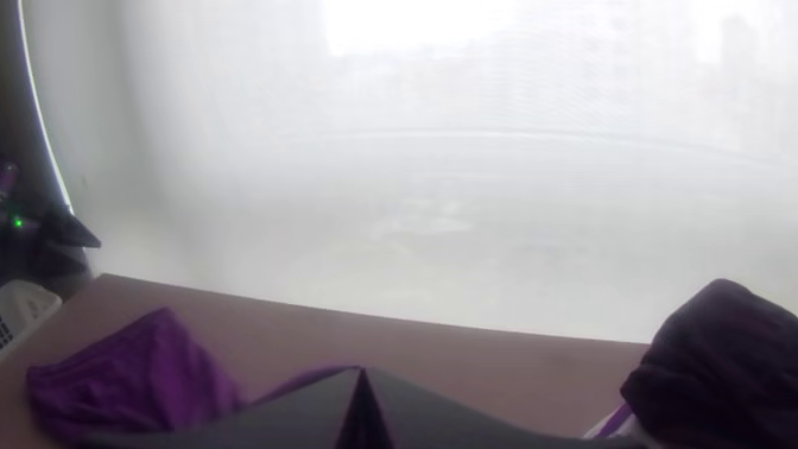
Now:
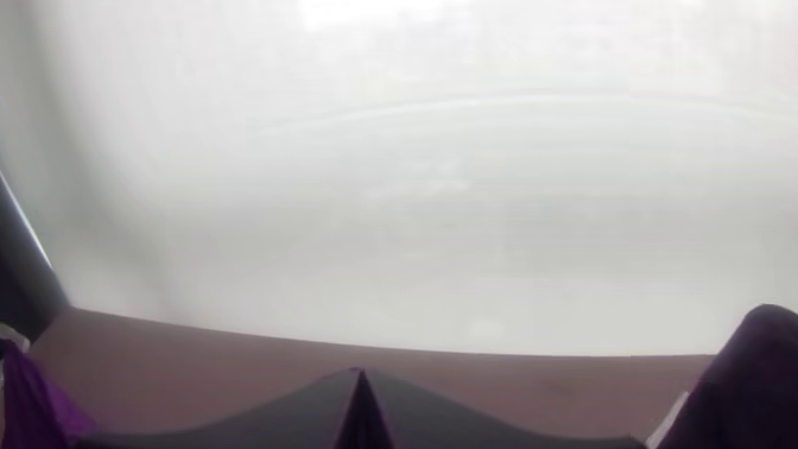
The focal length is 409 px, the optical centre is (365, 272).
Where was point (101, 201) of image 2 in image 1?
[159, 175]
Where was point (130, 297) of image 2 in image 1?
[165, 271]
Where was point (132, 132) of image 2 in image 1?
[208, 115]
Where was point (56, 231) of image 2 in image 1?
[99, 200]
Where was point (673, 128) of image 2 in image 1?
[665, 164]
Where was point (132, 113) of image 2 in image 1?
[211, 98]
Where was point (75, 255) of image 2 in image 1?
[115, 226]
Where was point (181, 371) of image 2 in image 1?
[233, 326]
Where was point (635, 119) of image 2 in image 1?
[635, 155]
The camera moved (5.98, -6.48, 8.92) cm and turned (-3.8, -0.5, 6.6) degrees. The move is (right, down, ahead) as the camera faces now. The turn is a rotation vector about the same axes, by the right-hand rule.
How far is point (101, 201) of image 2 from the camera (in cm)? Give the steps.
Match in image 1: (159, 175)
Lens distortion: too large to triangulate
Depth by eye ≈ 65.3 cm
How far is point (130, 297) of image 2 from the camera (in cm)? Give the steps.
Match in image 1: (165, 271)
Lens distortion: too large to triangulate
Depth by eye ≈ 81.9 cm
